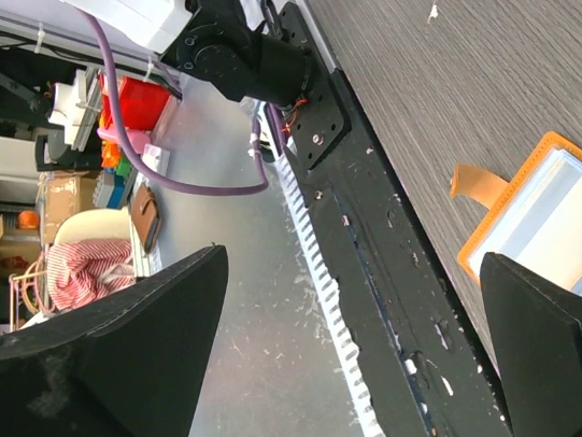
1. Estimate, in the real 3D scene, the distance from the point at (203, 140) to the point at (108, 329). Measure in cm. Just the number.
62.0
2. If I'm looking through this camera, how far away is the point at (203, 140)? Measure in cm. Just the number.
68.6
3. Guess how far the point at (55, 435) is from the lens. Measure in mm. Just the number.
73
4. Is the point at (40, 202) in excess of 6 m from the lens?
No
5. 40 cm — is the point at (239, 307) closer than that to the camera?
No
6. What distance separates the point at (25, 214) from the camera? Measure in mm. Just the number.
3887
